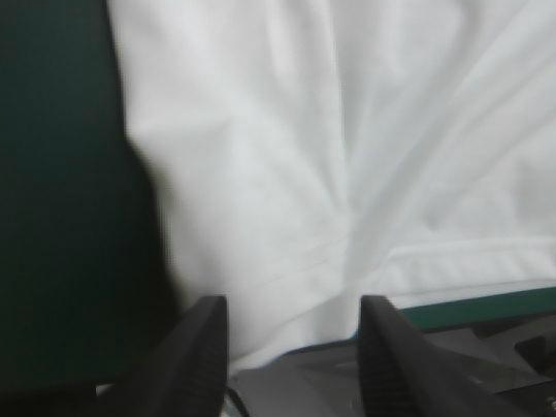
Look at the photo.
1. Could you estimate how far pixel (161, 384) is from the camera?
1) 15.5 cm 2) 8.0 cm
2)
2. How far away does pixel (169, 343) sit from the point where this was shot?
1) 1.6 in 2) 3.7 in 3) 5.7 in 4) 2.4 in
2)
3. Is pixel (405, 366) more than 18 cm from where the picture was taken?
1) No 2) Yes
1)
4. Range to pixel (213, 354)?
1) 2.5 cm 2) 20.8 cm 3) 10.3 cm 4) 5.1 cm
3)
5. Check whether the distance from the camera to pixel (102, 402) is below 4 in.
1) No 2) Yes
2)
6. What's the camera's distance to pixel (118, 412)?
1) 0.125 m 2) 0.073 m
2)
